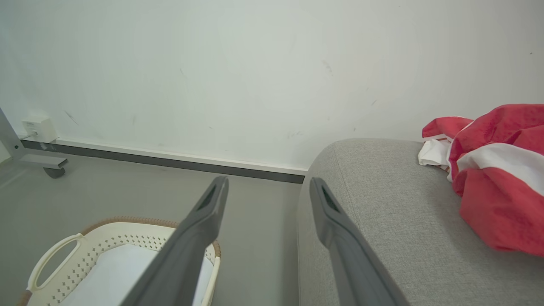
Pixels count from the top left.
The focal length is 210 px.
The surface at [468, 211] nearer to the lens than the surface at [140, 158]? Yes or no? yes
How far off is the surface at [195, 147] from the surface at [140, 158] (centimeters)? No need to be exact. 25 cm
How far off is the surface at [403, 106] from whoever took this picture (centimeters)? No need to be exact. 62 cm
